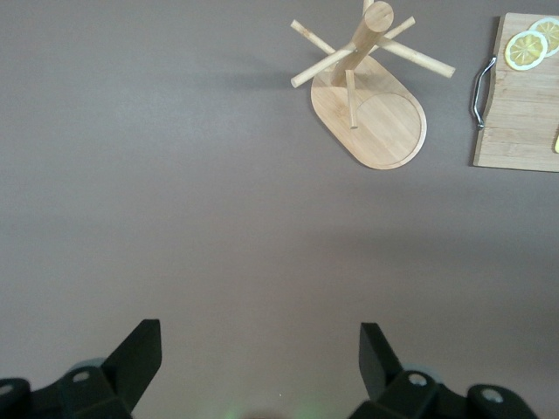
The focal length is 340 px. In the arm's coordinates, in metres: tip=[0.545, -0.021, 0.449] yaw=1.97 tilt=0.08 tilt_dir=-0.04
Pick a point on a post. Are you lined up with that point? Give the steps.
Post: at (367, 36)
Where the gripper would land: (285, 207)
Error right in the picture ≈ 0.084 m
Error up in the picture ≈ 0.196 m
Picture right, in the arm's axes = (cos(yaw), sin(yaw)) = (cos(1.97), sin(1.97)) = (-0.389, 0.921)
Picture up, in the arm's axes = (-sin(yaw), cos(yaw)) = (-0.921, -0.389)
Move = error right × picture right + error up × picture up = 0.084 × (-0.389, 0.921) + 0.196 × (-0.921, -0.389) = (-0.213, 0.001) m
Target = tip + move = (0.545, -0.021) + (-0.213, 0.001) = (0.332, -0.020) m
Distance to move = √((-0.213)² + 0.001²) = 0.213 m
Lined up (within 0.02 m)? 0.213 ≥ 0.02, so no
